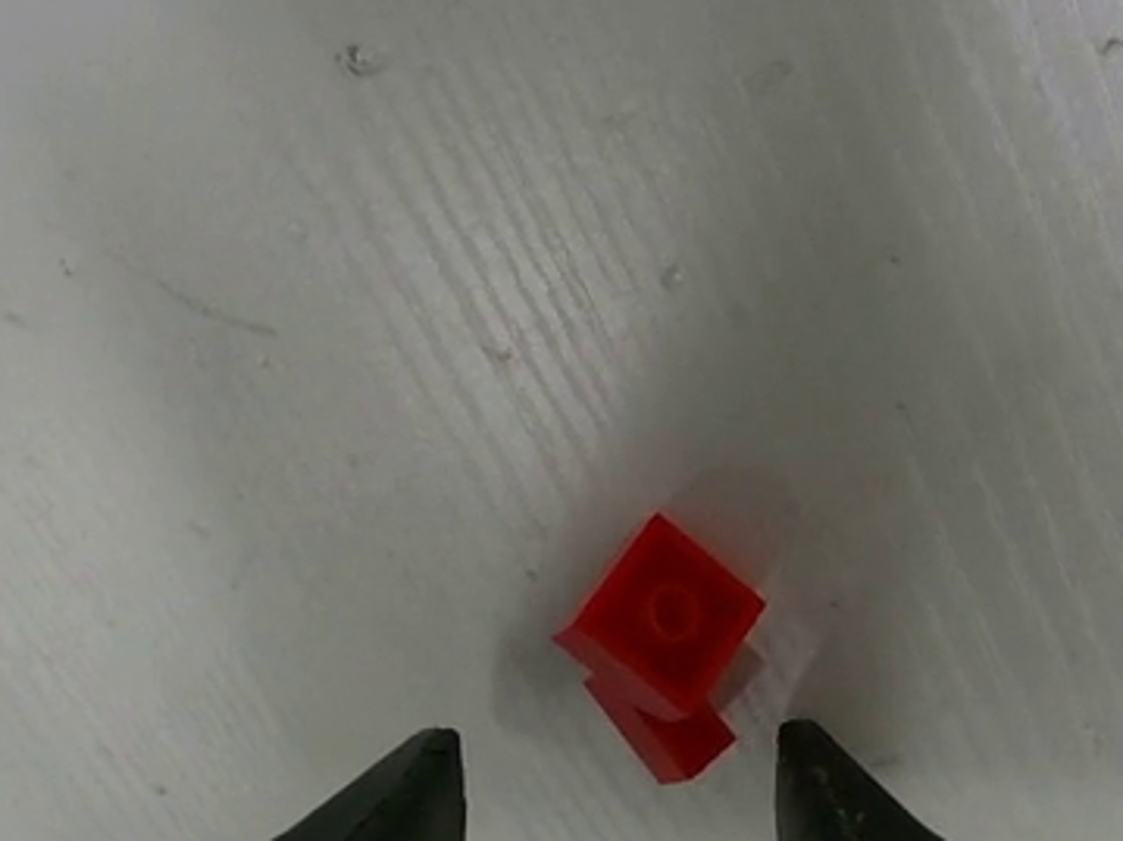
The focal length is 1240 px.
how far away is the tiny red brick at pixel [661, 633] from the camera in this shot
Give it in centimeters. Reply in plain English.
Estimated at 14.1cm.
To grasp the tiny red brick at pixel [661, 633], what opening width is needed? Give it in centimeters. Reply in plain English.
Around 1.7cm, I'd say.
